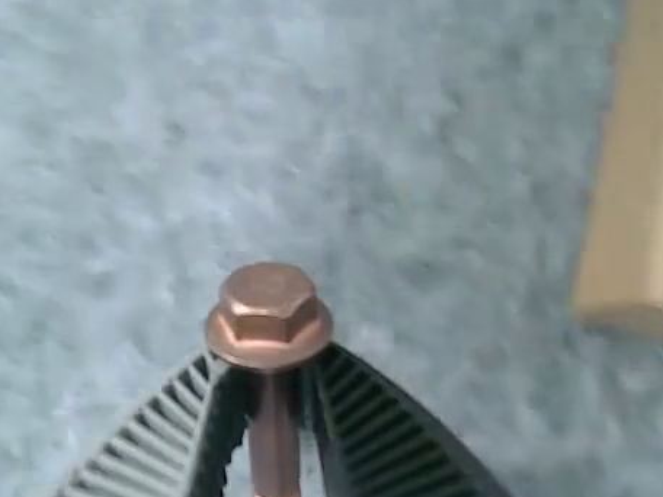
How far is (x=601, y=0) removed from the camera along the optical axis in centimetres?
19.3

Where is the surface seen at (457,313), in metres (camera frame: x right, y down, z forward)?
(0.033, 0.017, 0.171)

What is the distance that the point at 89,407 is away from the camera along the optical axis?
6.26 inches

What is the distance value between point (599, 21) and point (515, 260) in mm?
75

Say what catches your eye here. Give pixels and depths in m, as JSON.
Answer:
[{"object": "copper bolt", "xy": [272, 320], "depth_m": 0.107}]

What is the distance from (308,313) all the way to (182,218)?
7.0cm

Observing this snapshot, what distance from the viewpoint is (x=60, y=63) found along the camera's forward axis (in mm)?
174

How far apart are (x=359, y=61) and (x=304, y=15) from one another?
0.019 m

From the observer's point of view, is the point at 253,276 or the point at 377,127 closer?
the point at 253,276

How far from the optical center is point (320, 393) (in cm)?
10.9

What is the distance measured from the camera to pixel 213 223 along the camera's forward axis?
6.67 inches

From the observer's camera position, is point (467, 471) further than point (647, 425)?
No

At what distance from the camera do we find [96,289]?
0.539 feet

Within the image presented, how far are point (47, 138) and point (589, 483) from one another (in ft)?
0.534

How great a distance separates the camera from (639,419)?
0.164 metres

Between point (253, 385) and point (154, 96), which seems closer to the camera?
point (253, 385)

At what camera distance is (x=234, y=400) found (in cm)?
11.3

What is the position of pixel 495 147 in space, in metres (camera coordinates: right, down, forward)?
(0.045, -0.028, 0.183)
